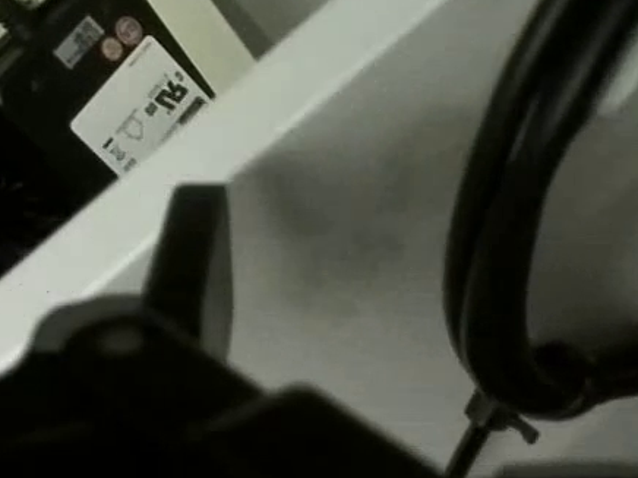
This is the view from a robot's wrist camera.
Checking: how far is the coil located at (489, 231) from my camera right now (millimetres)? about 166 mm
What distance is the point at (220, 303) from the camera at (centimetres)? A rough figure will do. about 14 cm
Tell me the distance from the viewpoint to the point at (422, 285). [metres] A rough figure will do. about 0.20 m
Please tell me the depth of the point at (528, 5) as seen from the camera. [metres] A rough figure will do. about 0.17 m
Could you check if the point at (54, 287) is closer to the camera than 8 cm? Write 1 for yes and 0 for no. 0
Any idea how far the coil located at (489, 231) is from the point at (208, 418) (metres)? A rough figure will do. about 0.08 m
